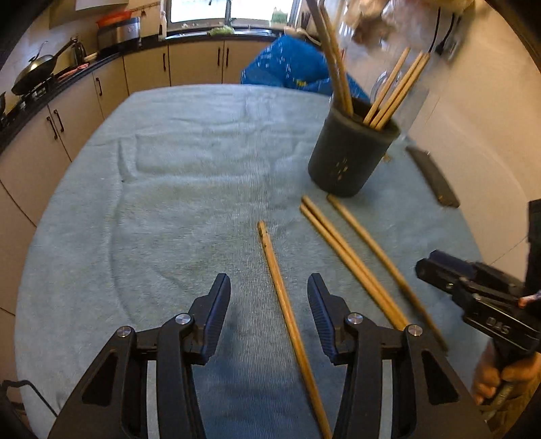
In camera coordinates, the spot at (108, 189) has a depth of 19.1 cm.
The camera is separated from the spot at (200, 249) by 17.4 cm.
The camera is separated from the spot at (384, 147) by 17.5 cm.
